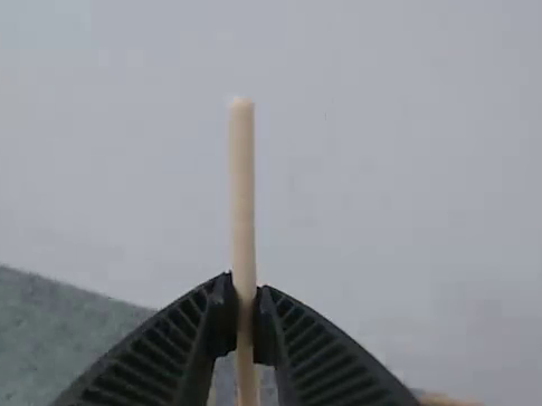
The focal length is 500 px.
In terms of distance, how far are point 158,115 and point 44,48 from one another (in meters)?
0.111

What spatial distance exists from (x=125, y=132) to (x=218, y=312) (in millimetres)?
331

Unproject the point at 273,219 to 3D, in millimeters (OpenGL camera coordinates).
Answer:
(2, -13, -397)

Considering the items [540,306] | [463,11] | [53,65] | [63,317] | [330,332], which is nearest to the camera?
[330,332]

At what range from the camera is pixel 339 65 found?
12.77 inches

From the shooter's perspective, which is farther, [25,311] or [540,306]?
[25,311]

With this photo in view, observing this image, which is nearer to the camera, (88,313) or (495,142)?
(495,142)

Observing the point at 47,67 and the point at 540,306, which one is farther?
the point at 47,67

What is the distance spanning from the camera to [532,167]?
0.302 m

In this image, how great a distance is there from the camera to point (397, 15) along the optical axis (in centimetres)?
29.8

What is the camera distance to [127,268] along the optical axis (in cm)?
48.8

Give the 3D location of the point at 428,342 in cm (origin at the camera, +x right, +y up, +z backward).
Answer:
(12.4, -11.0, -39.6)

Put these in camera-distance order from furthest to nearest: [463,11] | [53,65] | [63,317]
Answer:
[63,317], [53,65], [463,11]

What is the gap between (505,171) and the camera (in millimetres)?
310

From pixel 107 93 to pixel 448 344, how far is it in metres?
0.334

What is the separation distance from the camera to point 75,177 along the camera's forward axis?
46.3cm

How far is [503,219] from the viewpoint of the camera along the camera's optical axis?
325 mm

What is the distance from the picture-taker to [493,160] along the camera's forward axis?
1.018ft

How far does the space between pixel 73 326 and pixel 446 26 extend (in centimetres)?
39.8

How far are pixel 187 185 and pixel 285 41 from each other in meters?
0.149

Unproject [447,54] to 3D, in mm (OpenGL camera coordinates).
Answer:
(105, 88, -296)

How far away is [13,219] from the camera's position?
0.522m

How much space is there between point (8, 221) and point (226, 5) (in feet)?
1.127
